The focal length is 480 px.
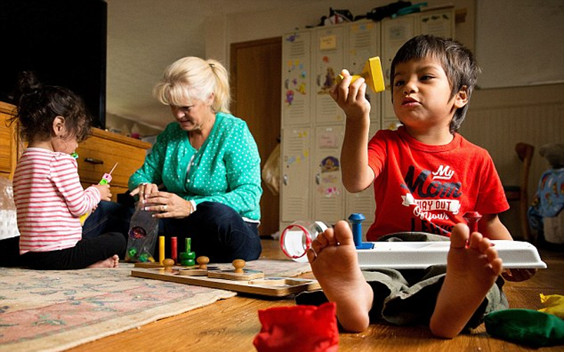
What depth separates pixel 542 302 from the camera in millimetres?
836

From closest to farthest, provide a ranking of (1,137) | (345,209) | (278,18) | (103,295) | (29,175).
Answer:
(103,295) < (29,175) < (1,137) < (345,209) < (278,18)

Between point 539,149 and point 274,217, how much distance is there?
2.11m

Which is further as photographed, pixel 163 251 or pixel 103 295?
pixel 163 251

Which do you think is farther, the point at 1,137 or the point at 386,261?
the point at 1,137

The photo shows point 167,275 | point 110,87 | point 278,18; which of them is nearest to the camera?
point 167,275

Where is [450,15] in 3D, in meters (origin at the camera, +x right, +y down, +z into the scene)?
(1.15, -1.10, 3.28)

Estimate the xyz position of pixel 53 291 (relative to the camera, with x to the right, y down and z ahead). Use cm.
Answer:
(-47, 24, 98)

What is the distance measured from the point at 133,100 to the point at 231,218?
6.31 metres

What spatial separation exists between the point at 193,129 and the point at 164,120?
7.69 meters

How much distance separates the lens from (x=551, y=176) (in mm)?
2812

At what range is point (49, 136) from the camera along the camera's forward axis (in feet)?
4.75

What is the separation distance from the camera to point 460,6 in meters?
3.65

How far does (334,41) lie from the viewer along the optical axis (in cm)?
359

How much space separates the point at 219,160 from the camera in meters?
1.72

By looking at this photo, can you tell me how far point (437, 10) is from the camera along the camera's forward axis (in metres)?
3.33

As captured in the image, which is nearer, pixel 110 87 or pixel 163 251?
pixel 163 251

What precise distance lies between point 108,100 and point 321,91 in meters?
4.83

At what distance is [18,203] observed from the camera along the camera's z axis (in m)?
1.42

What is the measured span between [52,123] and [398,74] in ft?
3.41

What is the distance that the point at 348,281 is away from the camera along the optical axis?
2.11 feet

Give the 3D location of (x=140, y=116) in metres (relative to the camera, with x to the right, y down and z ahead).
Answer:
(-2.57, -1.08, 8.75)

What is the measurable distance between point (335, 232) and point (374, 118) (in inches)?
114
